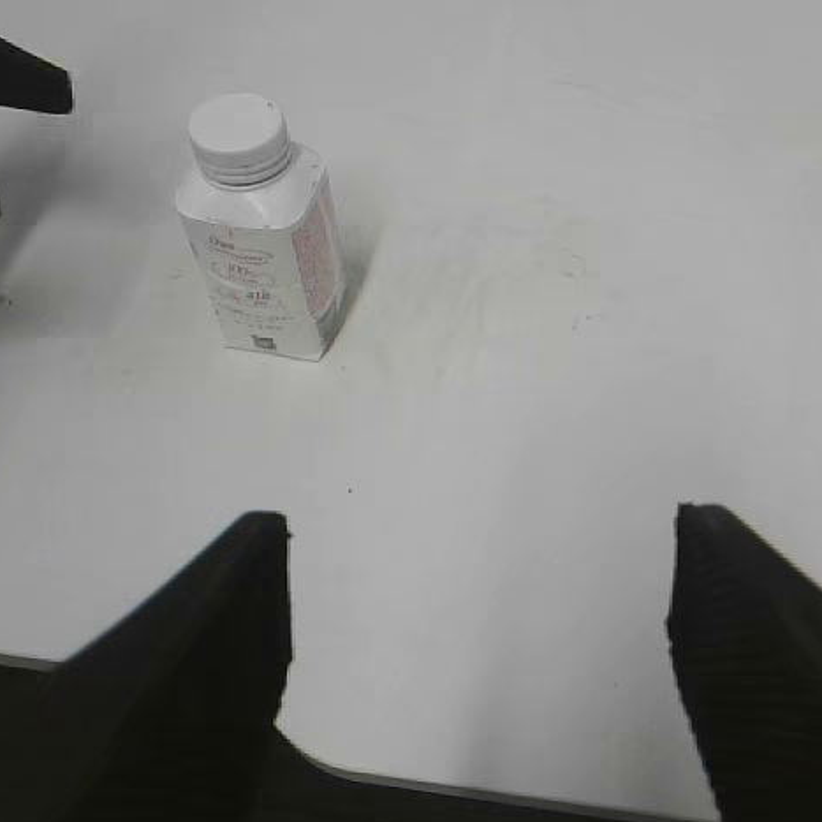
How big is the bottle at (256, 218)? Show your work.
Real span ≈ 12.5 cm
Endpoints: (238, 94), (277, 354)
Span in pixels = √((277 - 238)² + (354 - 94)²) = 263 px
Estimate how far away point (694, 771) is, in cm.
31.9
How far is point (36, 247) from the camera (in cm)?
48.7
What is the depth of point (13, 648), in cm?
34.9
